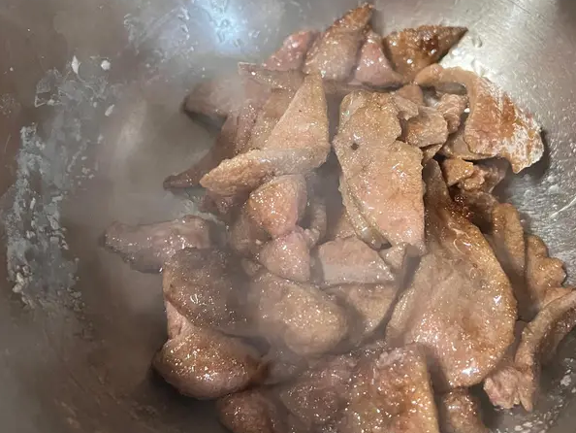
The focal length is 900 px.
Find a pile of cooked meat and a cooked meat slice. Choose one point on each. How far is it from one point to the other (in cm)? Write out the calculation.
Pile of cooked meat: at (357, 253), depth ≈ 30.1 cm
Cooked meat slice: at (456, 298), depth ≈ 29.5 cm
Offset in the image plane ≈ 3.5 cm
Depth offset = 30.1 - 29.5 = 0.6 cm
Straight-line distance = √(offset in the image plane² + depth offset²) = √(3.5² + 0.6²) = 3.6 cm
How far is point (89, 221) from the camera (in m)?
0.31
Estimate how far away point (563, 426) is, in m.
0.27
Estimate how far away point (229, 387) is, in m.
0.28
